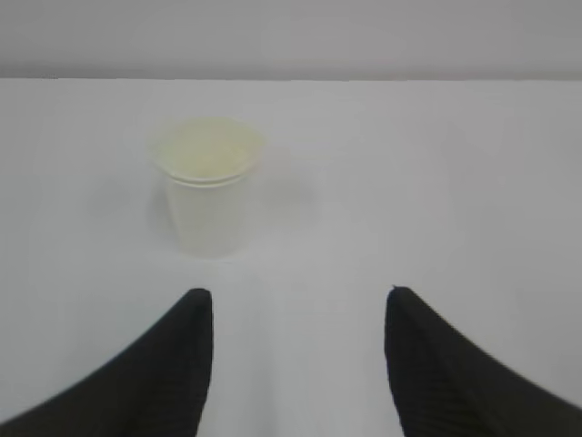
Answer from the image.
Given the spot at pixel (166, 173) and the spot at pixel (299, 292), return the one farther from the camera. -> The spot at pixel (299, 292) is the farther one.
From where the camera is, is the spot at pixel (439, 368) the more distant one compared to the spot at pixel (67, 52)? -> no
Find the distance between the spot at pixel (337, 28) and the camera. (in centimetres) -> That's 50.7 cm.
So how far away from us is the spot at pixel (306, 50) in this picture? (in centimetres) -> It's roughly 52.5 cm from the lens.
what depth is the spot at pixel (114, 32) at
(in centimetres) -> 49.3 cm, roughly.
